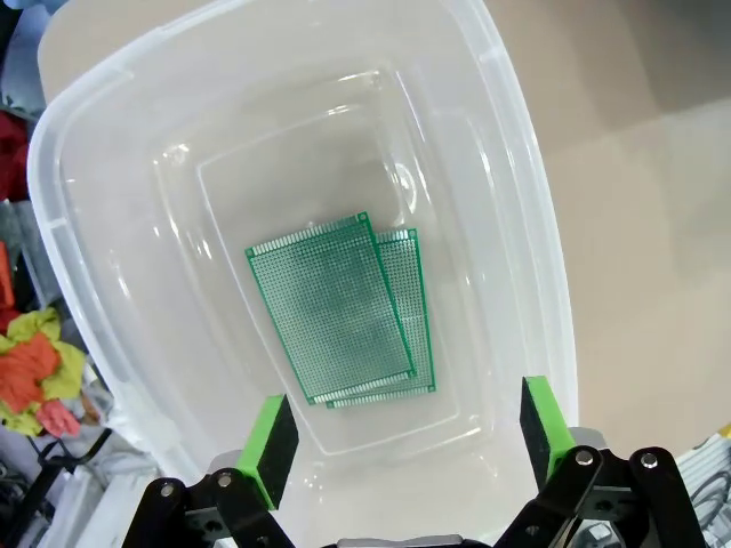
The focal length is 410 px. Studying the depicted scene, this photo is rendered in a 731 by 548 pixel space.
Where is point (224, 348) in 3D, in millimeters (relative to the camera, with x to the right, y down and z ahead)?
(-99, 48, 277)

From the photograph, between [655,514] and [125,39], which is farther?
[125,39]

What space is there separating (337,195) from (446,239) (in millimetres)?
75

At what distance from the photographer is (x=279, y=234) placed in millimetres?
256

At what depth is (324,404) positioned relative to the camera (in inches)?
11.63

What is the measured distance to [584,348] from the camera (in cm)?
29.9

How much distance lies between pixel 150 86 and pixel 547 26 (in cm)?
24.6

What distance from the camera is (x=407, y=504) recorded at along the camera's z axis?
1.115ft

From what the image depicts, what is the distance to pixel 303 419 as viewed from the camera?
0.981 feet

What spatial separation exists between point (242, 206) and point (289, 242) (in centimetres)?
3.8

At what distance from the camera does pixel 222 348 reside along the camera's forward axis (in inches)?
10.90

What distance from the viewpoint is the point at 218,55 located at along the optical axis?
166 millimetres

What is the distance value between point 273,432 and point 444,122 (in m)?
0.195

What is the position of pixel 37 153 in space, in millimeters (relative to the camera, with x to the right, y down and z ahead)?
(-144, -55, 134)

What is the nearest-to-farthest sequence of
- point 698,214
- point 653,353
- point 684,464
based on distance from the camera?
point 698,214, point 653,353, point 684,464

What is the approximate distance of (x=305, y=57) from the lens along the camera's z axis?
0.217 metres

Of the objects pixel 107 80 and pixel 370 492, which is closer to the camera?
pixel 107 80

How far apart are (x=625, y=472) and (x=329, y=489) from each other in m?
0.293

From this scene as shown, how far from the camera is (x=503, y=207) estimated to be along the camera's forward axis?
7.23 inches

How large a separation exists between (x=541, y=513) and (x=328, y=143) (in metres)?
0.222

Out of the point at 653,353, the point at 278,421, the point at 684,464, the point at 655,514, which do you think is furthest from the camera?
the point at 684,464

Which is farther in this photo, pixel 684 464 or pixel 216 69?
pixel 684 464

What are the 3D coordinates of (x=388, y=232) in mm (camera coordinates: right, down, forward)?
(14, -30, 259)
